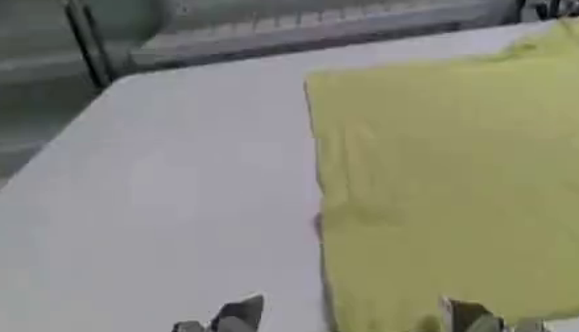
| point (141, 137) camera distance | 0.50 m |
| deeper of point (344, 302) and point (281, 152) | Point (281, 152) |
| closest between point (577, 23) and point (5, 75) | Point (577, 23) |
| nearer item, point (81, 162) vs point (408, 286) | Point (408, 286) |
